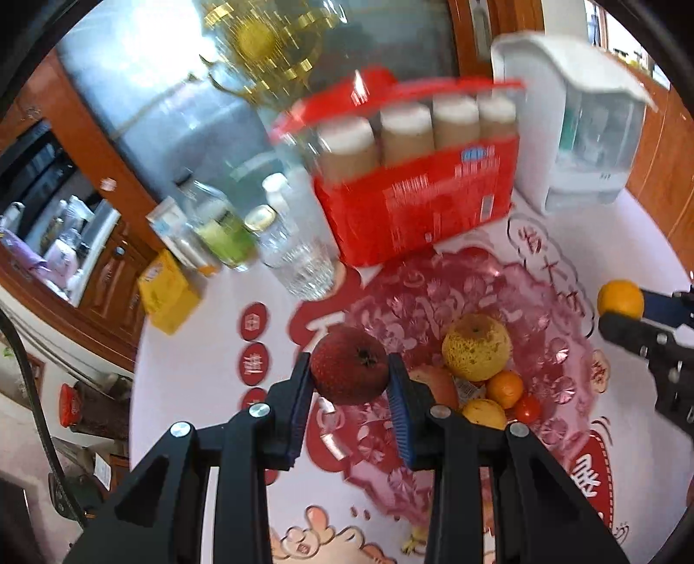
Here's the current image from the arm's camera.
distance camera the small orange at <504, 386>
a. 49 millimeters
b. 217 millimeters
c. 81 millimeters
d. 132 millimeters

b

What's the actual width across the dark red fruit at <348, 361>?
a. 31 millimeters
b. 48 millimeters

a

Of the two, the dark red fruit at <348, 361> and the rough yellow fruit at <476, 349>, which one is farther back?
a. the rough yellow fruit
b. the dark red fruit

a

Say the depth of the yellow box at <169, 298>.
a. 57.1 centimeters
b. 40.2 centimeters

b

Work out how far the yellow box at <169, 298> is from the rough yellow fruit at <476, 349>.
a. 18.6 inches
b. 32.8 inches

a

